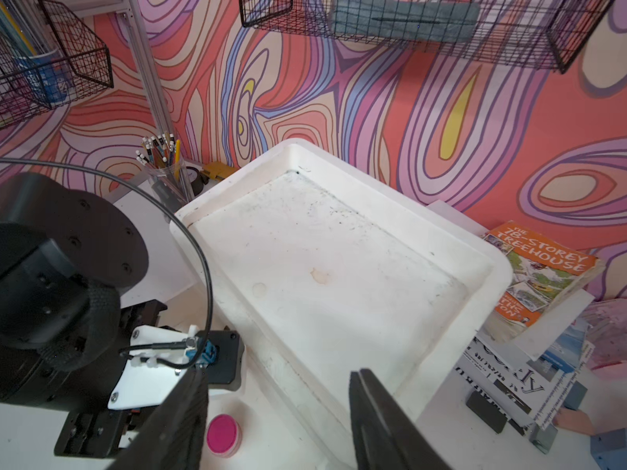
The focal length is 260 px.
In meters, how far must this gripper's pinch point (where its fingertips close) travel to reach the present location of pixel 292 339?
0.122

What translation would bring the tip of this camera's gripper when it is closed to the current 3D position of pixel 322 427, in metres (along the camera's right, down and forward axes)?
(0.015, 0.062, 0.072)

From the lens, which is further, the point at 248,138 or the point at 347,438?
the point at 248,138

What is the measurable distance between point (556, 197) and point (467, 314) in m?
0.448

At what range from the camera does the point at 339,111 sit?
573mm

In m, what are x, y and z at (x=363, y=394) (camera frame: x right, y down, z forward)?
(0.015, 0.046, 0.084)

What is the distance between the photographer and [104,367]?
16.1cm

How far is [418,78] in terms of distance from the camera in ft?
1.588

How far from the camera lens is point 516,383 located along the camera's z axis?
407 millimetres

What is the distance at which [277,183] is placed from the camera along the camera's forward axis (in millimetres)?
345

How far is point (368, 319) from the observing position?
0.751 ft

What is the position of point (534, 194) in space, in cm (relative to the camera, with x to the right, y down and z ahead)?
(39.1, -6.7, 52.3)

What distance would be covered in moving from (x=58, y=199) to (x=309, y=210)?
230 mm

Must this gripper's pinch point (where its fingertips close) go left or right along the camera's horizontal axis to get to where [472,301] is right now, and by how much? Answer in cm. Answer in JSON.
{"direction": "right", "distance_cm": 12.8}

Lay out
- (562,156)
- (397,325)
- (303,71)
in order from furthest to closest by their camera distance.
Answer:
(303,71), (562,156), (397,325)

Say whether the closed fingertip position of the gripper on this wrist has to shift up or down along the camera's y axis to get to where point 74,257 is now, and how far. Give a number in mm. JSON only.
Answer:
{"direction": "up", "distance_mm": 41}

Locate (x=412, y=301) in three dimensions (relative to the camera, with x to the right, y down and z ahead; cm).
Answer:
(8.5, 5.4, 24.3)

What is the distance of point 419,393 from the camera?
180 millimetres

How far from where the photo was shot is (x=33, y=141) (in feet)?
1.617

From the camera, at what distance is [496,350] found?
409 mm

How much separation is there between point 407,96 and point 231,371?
1.696 ft

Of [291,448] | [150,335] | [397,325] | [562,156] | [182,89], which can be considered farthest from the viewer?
[182,89]

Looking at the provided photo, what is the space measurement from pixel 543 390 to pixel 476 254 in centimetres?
30.9

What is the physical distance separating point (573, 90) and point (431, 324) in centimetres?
42.7

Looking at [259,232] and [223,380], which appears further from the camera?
[259,232]

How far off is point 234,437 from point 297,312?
19.2 cm
